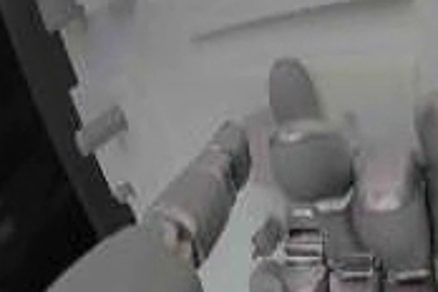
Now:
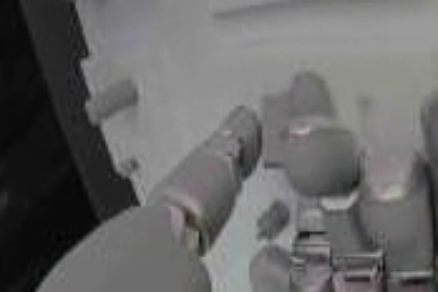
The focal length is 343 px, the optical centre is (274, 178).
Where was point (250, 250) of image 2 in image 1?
[248, 267]
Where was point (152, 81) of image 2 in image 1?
[140, 107]
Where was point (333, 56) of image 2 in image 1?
[314, 72]
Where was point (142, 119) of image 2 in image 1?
[133, 145]
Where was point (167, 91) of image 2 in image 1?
[155, 116]
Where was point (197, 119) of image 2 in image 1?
[186, 142]
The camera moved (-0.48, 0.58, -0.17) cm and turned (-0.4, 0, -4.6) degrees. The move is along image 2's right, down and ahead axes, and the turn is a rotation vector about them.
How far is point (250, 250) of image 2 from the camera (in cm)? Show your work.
Same point in image 1: (248, 267)
Lens distortion: too large to triangulate
Estimated depth ≈ 24.5 cm
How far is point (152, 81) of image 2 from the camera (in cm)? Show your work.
Same point in image 1: (140, 107)
Lens distortion: too large to triangulate
Estimated depth ≈ 22.2 cm
